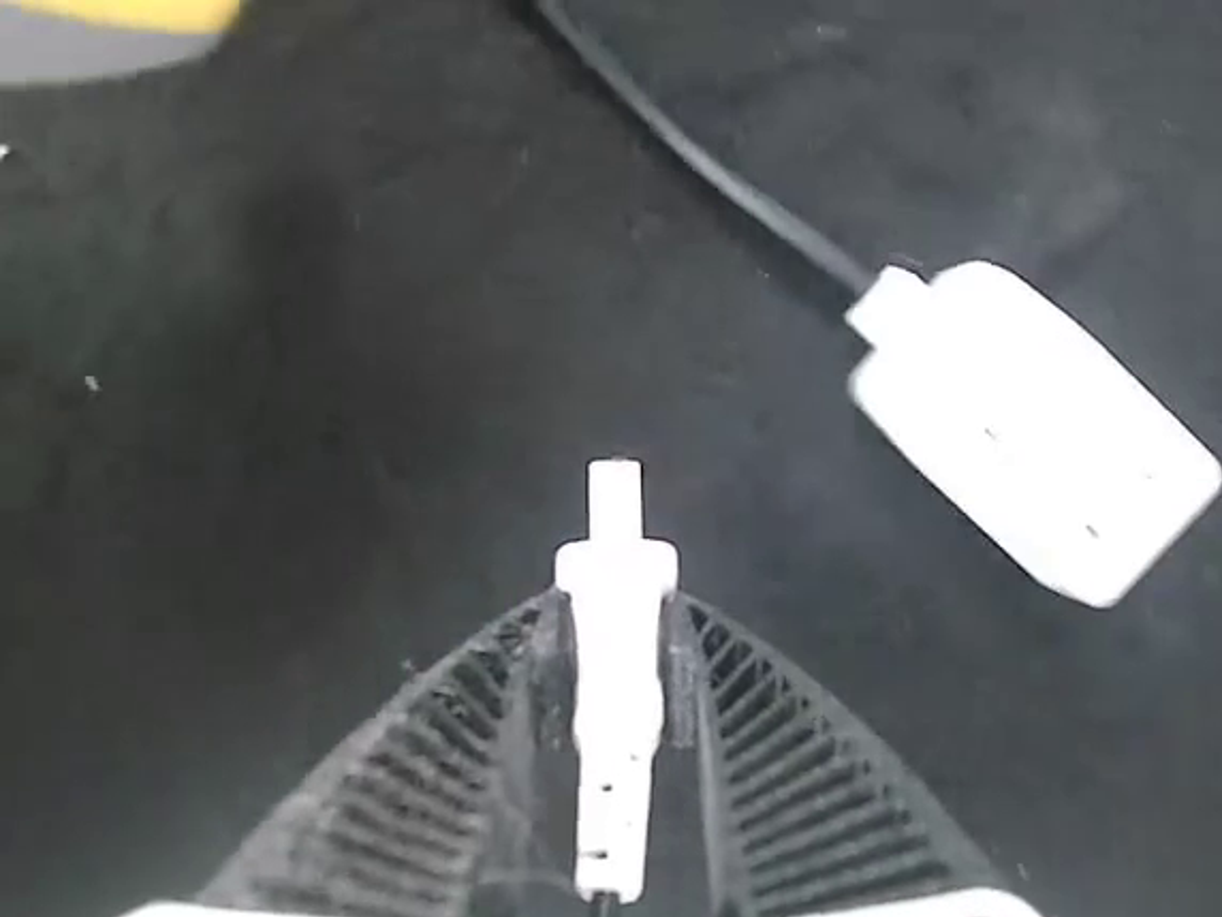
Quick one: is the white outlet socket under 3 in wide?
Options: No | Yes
Yes
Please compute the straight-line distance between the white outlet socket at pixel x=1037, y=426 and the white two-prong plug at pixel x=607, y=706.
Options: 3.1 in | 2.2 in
3.1 in
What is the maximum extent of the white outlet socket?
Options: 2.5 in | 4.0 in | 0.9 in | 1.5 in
2.5 in
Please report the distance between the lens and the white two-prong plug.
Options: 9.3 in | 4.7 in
4.7 in
